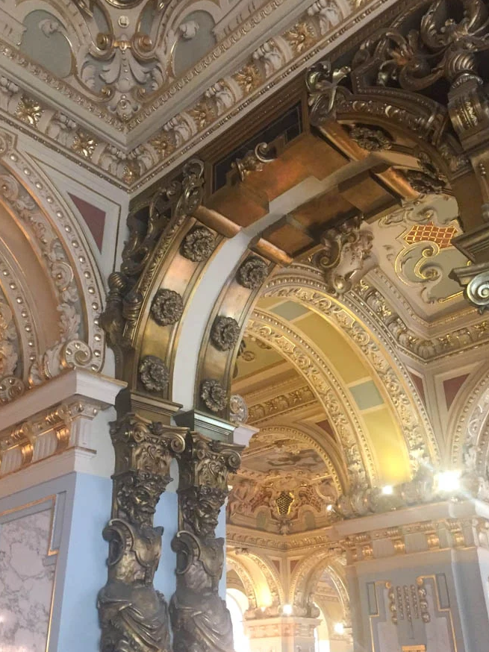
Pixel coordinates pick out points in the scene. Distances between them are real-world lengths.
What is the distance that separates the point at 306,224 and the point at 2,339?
2.02m

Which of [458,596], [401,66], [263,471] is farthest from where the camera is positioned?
[263,471]

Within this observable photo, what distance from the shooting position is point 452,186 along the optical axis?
2.76m

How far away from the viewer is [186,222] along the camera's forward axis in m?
4.13

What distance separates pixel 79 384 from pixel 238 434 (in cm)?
112

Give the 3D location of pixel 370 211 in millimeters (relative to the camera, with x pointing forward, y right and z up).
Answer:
(4014, 734, 667)

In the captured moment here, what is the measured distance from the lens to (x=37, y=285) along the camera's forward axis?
4.19 meters

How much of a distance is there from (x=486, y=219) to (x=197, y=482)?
7.08 feet

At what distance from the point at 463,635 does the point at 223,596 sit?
297 cm

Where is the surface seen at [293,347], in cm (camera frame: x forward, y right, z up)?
(667, 48, -21)

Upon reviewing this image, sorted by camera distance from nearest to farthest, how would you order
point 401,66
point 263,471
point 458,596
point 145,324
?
point 401,66, point 145,324, point 458,596, point 263,471

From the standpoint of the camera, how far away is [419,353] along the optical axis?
727cm

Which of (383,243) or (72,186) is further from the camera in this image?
(383,243)

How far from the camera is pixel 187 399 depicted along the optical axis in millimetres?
4152

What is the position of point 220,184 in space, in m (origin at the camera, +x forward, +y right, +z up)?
(4.03, -0.14, 0.83)

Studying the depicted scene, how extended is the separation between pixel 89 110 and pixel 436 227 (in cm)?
334

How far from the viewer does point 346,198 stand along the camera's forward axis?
3997mm

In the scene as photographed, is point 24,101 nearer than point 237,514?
Yes

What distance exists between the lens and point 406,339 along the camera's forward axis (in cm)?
708

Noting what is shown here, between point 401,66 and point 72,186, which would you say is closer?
point 401,66

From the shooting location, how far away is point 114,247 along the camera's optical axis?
14.5 feet

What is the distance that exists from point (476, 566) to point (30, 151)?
4.93 meters

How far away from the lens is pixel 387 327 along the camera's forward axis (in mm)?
6905
